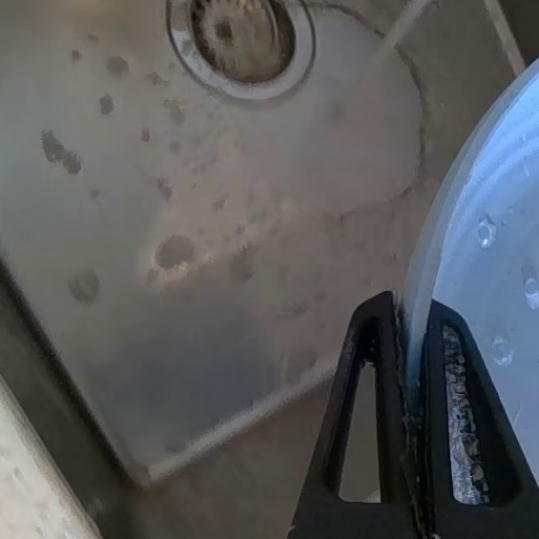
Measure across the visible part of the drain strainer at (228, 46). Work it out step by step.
Real size ~ 11.2 cm
Edges: (174, 46), (314, 46)
Size in pixels = 314 - 174 = 140 px
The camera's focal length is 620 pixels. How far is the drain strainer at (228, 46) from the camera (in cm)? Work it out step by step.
Distance = focal length * real size / size in pixels = 620 * 11.2 / 140 = 49.6 cm
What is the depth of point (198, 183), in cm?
46.8
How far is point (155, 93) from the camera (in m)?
0.456
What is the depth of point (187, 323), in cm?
46.2
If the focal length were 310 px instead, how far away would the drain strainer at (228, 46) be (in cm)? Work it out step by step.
Distance = focal length * real size / size in pixels = 310 * 11.2 / 140 = 24.8 cm
